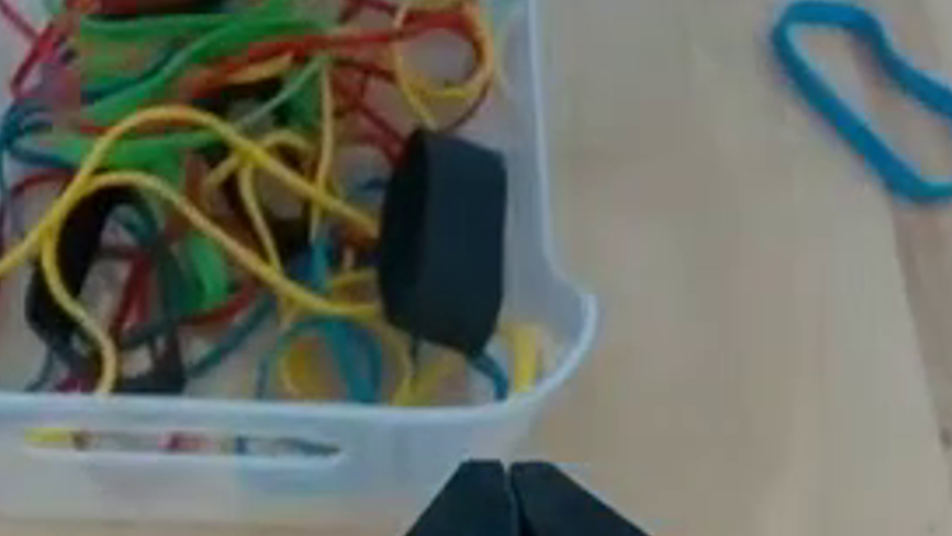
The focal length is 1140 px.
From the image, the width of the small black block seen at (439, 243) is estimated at one inch.
